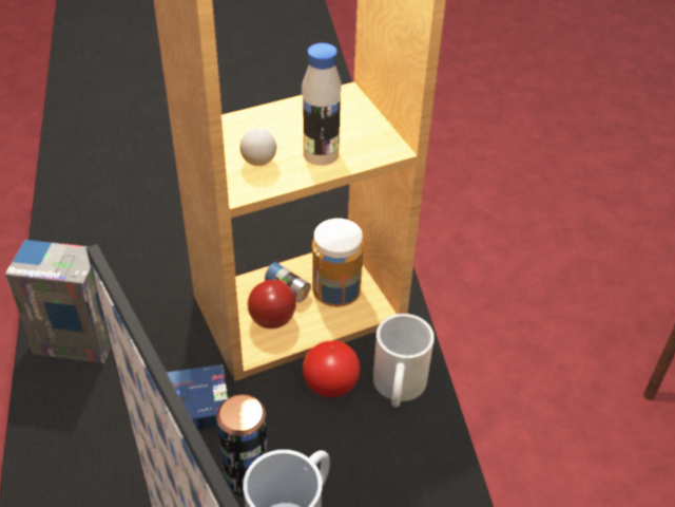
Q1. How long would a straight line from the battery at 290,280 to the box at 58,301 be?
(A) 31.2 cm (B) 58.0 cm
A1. (A)

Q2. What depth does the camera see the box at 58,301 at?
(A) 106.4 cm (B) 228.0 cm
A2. (A)

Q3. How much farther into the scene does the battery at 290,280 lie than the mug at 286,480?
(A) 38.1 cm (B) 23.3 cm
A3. (B)

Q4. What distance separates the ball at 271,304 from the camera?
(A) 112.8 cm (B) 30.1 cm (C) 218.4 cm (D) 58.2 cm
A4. (A)

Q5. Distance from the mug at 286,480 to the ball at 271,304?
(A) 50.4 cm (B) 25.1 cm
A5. (B)

